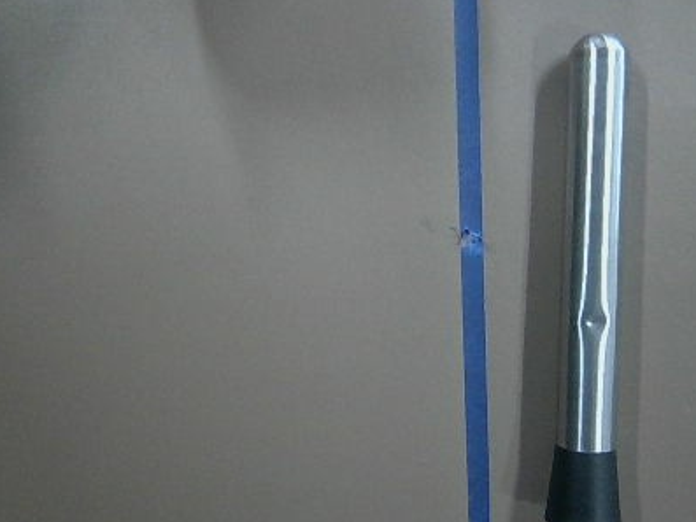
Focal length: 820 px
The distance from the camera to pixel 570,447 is 13.4 inches.
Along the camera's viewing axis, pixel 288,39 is 13.8 inches out.
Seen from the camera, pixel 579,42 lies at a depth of 13.2 inches.
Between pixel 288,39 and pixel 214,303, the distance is 4.7 inches.
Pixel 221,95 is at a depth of 14.0 inches.
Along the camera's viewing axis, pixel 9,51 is 14.1 inches out.
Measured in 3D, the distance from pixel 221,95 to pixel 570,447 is 8.3 inches.
